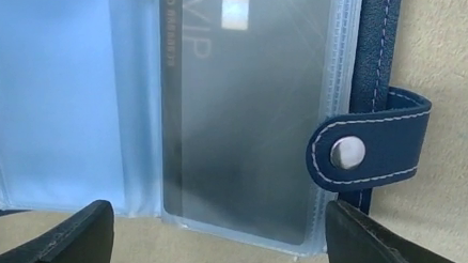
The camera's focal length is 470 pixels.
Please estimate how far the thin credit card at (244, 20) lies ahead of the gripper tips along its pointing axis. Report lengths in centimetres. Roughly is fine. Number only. 4
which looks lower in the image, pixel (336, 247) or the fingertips Pixel (336, 247)
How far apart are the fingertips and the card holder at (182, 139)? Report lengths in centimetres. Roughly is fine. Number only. 3
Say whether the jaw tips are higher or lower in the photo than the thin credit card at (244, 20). Lower
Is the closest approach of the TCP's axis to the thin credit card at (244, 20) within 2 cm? No
